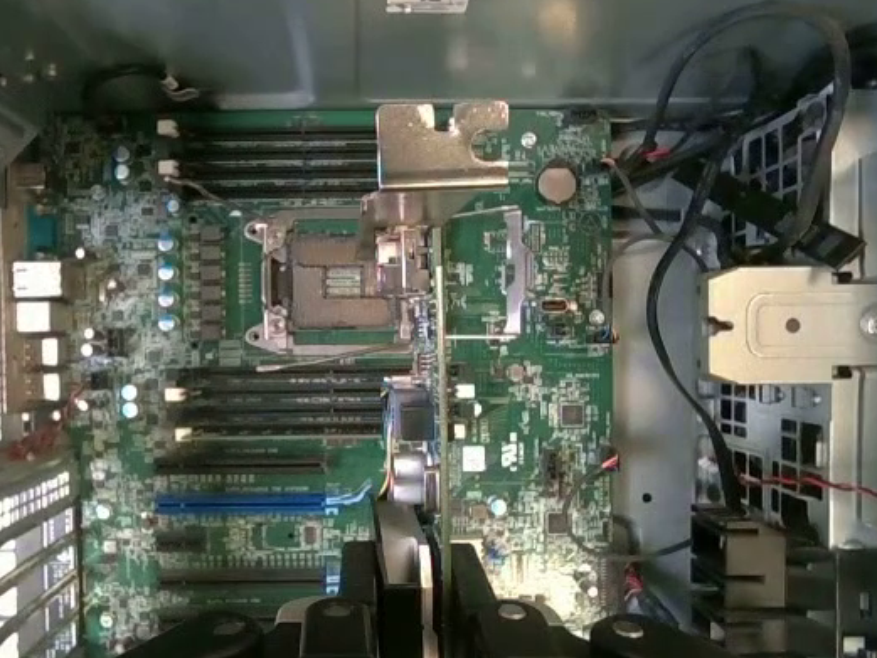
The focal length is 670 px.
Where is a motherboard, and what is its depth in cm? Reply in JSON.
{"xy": [287, 362], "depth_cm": 34.8}
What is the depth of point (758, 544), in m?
0.279
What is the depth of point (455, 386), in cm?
34.3
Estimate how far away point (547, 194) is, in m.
0.341
